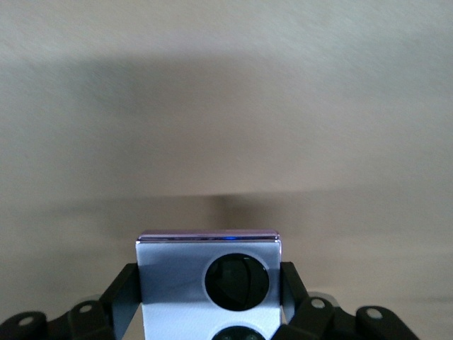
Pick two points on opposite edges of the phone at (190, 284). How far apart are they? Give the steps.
Real span ≈ 6.9 cm
Endpoints: (141, 284), (279, 284)
Span in pixels = 279 - 141 = 138 px
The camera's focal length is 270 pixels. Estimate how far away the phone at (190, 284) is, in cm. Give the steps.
Distance from the camera = focal length · real span / span in pixels = 270 · 6.9 / 138 = 13.5 cm
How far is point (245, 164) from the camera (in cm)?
18.9
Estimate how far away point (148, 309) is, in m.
0.140
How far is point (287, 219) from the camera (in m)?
0.204
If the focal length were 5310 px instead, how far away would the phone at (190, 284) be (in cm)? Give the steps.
Distance from the camera = focal length · real span / span in pixels = 5310 · 6.9 / 138 = 265.5 cm
